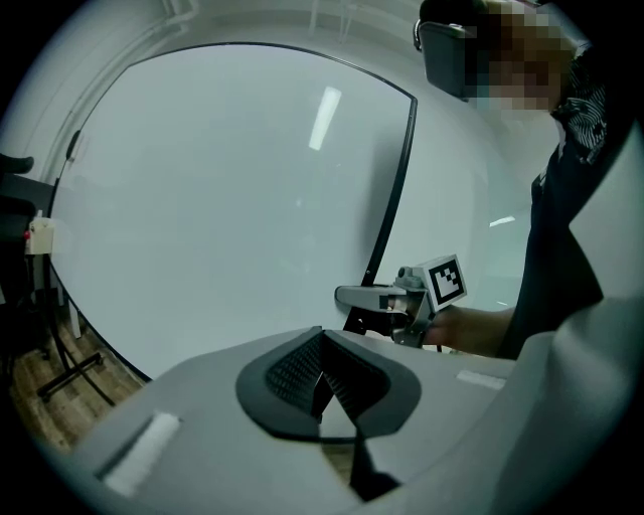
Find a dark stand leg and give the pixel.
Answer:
[70, 373]

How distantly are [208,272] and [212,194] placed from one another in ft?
0.406

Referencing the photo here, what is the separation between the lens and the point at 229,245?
21.1cm

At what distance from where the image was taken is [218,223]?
8.12 inches

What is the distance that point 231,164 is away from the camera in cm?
20.7

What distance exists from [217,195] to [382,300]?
304 millimetres

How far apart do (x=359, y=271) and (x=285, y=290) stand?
0.130 metres

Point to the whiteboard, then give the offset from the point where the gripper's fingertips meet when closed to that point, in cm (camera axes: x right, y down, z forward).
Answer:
(232, 202), offset (-14.9, -13.9, 10.0)

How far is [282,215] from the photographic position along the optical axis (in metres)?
0.228

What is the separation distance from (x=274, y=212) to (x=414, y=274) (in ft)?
0.819

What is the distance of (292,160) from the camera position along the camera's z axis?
0.230 m

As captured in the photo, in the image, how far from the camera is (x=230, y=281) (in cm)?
21.1

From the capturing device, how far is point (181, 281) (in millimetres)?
191

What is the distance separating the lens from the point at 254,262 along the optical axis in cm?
22.0

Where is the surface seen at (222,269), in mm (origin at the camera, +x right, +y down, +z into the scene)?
(-153, 18, 208)

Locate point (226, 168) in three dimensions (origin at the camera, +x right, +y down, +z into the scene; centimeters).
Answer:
(-15.9, -14.8, 20.6)
